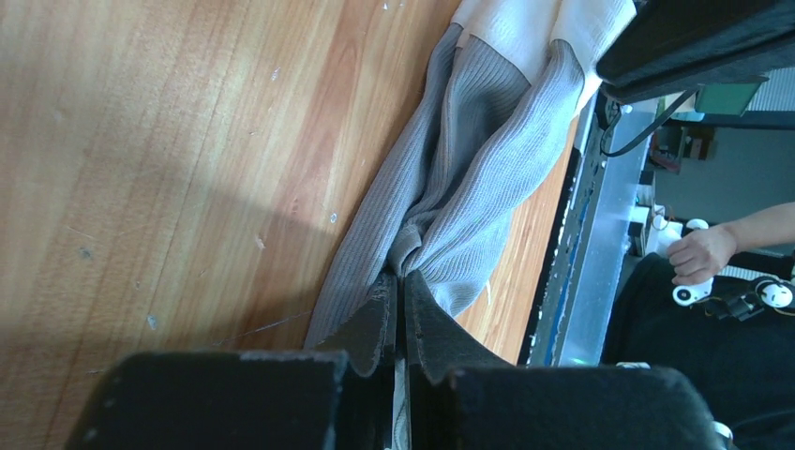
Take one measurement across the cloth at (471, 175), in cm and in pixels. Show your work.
Physical size ≈ 5.1 cm
Edge pixels: (398, 139), (522, 201)
Size in pixels = √((522 - 398)² + (201 - 139)²) = 139 px
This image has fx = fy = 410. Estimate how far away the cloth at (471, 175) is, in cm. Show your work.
Depth = focal length · physical size / size in pixels = 410 · 5.1 / 139 = 15.0 cm
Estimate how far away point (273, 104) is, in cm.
10.2
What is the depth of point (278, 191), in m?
0.108
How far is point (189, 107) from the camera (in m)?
0.085
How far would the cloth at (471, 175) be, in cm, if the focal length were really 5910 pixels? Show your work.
Depth = focal length · physical size / size in pixels = 5910 · 5.1 / 139 = 216.8 cm
